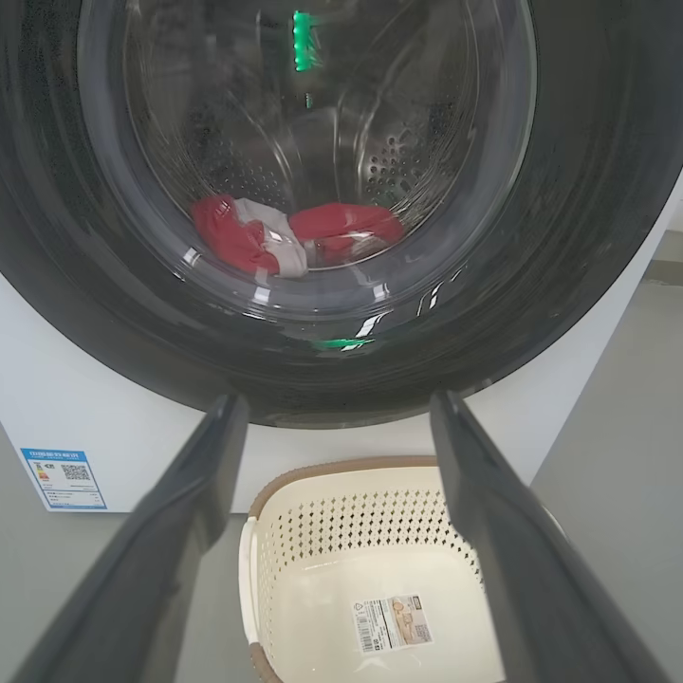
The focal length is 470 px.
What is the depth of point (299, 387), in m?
0.40
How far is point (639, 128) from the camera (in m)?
0.29
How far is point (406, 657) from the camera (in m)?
0.48
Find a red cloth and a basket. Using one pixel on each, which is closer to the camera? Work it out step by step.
Red cloth: pixel (234, 238), depth ≈ 40.7 cm
Basket: pixel (364, 608), depth ≈ 51.8 cm
Compare the depths: 40.7 < 51.8
Answer: red cloth
